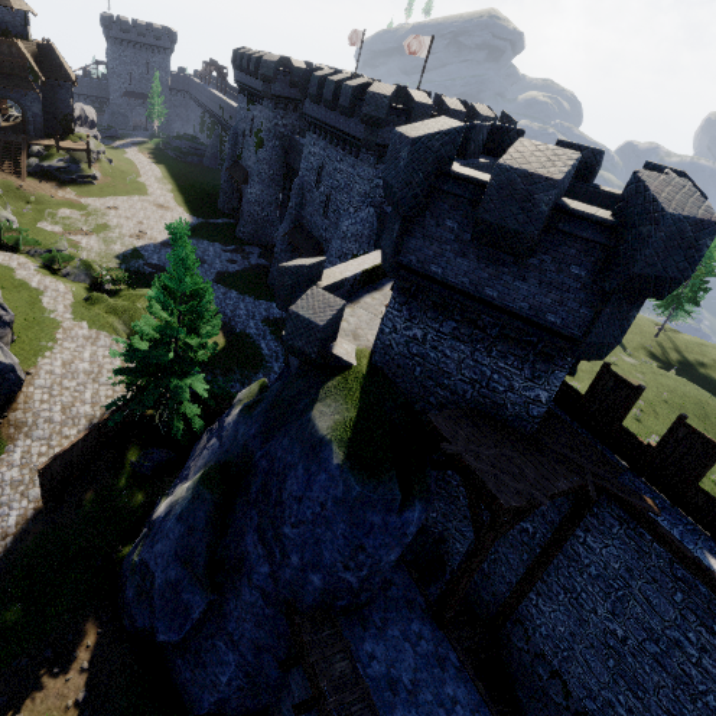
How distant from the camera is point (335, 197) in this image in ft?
103

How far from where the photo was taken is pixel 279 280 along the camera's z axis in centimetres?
1750

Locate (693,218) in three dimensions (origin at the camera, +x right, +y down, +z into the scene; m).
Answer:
(6.13, -2.61, 8.88)

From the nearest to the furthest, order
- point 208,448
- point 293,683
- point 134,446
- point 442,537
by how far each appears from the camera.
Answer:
point 293,683, point 442,537, point 208,448, point 134,446

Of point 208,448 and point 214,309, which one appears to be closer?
point 208,448

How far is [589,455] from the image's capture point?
12881mm

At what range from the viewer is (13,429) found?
63.8 feet

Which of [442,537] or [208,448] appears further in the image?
[208,448]

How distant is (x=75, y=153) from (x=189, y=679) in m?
54.8

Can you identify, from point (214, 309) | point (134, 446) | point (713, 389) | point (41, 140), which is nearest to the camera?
point (214, 309)

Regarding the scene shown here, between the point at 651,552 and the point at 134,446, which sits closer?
the point at 651,552

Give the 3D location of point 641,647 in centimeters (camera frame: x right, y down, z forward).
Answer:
(674, 688, 1233)

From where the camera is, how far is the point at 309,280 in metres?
17.3

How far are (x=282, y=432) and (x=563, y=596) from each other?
9227 millimetres

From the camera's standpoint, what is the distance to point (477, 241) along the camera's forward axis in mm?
10871

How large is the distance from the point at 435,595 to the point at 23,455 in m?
17.4

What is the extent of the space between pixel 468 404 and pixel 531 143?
22.6ft

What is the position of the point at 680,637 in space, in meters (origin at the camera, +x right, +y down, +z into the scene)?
(7.15, 6.18, 11.54)

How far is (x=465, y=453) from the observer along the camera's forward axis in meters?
11.6

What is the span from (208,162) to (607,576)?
237 feet

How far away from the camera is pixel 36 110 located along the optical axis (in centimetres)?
4474

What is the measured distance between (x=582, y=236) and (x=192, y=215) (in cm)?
4761

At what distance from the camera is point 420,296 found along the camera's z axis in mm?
12967
